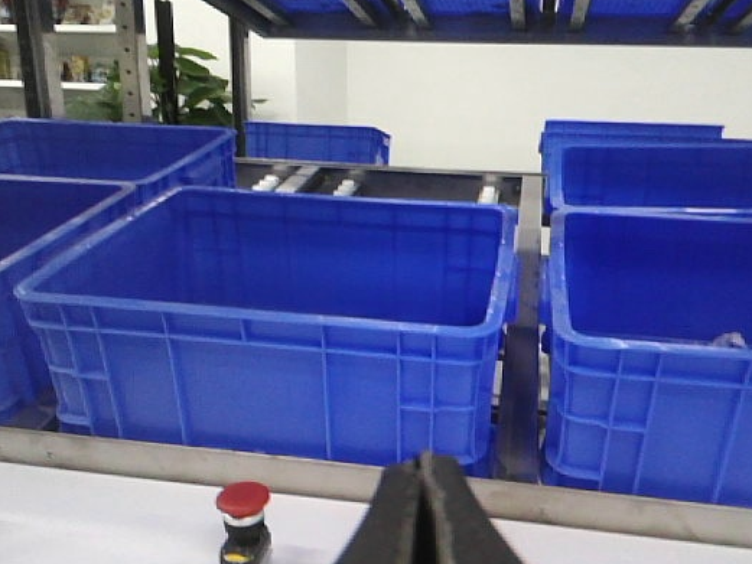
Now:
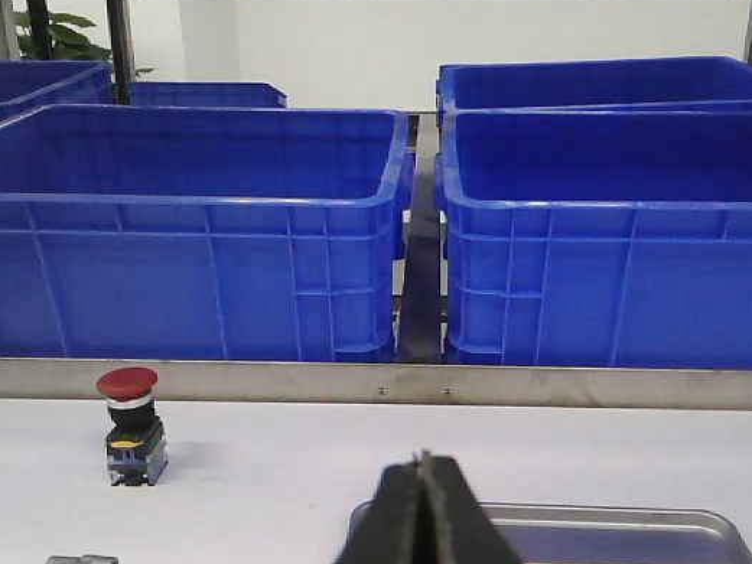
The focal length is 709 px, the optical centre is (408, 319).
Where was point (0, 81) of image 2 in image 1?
[137, 148]
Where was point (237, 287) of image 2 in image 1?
[345, 396]
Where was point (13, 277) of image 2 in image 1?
[145, 372]
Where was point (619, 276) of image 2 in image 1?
[728, 418]
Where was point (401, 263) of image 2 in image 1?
[500, 362]
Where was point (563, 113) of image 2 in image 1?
[674, 216]
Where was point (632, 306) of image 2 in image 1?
[740, 447]
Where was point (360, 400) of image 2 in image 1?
hidden
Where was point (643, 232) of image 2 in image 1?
out of view
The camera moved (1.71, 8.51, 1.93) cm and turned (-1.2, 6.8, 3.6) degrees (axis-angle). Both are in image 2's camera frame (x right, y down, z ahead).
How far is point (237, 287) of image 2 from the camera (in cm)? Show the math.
In image 1: (345, 396)
Lens distortion: small
Without the rotation = (345, 396) rotated by (1.2, -6.8, -3.6) degrees = (264, 389)
Parallax in y = 389 - 287 = 102 px
Pixels from centre = 389 - 319 = 70 px
Depth = (focal length · move down - pixels from centre · move ahead) / parallax = (709 · 8.51 - 70 · 1.93) / 102 = (6033.59 - 135.1) / 102 = 5898.49 / 102 = 57.8 cm
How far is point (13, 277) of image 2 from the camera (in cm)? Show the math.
In image 1: (145, 372)
Lens distortion: small
Without the rotation = (145, 372) rotated by (1.2, -6.8, -3.6) degrees = (49, 379)
Parallax in y = 379 - 277 = 102 px
Pixels from centre = 379 - 319 = 60 px
Depth = (focal length · move down - pixels from centre · move ahead) / parallax = (709 · 8.51 - 60 · 1.93) / 102 = (6033.59 - 115.8) / 102 = 5917.79 / 102 = 58.0 cm
